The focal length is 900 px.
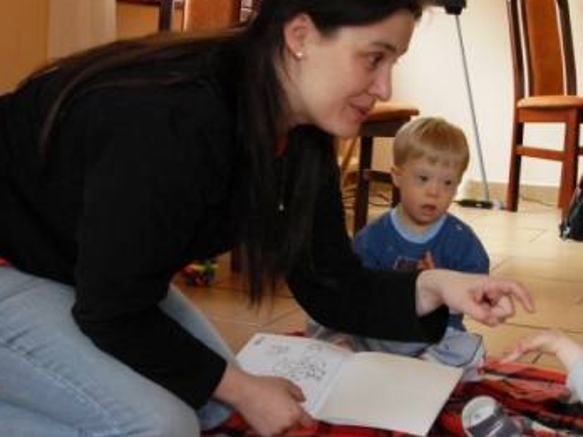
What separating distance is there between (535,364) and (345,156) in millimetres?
2201

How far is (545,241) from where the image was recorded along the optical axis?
3306 mm

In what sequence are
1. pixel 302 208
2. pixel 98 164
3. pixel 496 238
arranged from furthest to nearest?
pixel 496 238 > pixel 302 208 > pixel 98 164

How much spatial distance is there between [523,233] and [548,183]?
106cm

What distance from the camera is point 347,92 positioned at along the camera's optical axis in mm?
1111

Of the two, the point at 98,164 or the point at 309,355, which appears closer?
the point at 98,164

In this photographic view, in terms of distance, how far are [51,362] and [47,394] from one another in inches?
1.7

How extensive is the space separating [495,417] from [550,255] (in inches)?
73.7

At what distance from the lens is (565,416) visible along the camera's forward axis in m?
1.44

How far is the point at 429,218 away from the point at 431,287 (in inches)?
21.9

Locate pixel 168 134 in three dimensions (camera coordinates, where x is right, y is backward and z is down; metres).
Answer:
(-0.14, -1.03, -0.09)

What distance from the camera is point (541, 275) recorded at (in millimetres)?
2673

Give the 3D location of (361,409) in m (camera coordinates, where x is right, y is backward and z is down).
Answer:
(0.10, -1.33, 0.29)

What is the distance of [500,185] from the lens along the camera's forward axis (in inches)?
180

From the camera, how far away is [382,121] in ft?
9.03

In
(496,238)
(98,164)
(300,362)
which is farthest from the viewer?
(496,238)

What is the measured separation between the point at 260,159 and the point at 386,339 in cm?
40

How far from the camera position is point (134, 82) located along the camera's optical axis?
1.07 meters

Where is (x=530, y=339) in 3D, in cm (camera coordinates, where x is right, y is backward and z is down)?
(28, -102, 14)

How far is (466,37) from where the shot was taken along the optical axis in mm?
4528

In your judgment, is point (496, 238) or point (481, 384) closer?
point (481, 384)

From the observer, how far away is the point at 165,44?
1.13m

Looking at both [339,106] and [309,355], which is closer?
[339,106]
